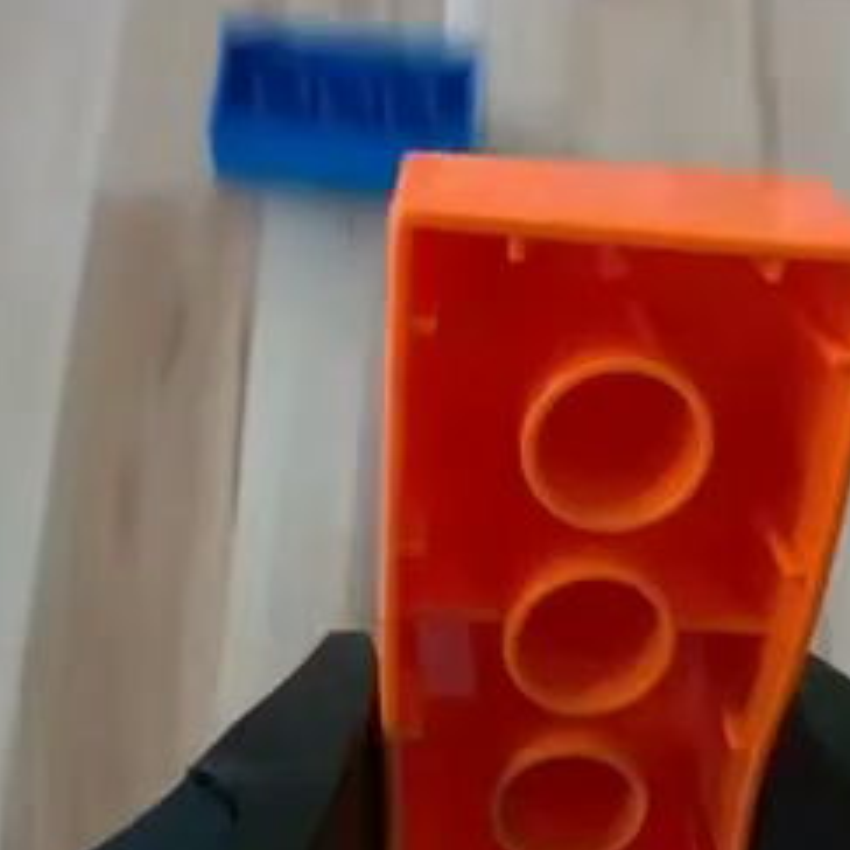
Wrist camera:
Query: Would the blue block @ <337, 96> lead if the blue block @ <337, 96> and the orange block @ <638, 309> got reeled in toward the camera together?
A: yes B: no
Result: B: no
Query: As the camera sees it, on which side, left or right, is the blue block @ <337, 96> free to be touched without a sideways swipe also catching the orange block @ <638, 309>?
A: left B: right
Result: A: left
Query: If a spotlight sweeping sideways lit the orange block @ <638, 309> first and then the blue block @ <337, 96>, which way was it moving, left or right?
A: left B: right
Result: A: left
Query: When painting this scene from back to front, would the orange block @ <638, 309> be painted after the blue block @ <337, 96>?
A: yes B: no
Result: A: yes
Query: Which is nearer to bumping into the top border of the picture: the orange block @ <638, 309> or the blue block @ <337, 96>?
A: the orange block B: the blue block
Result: B: the blue block
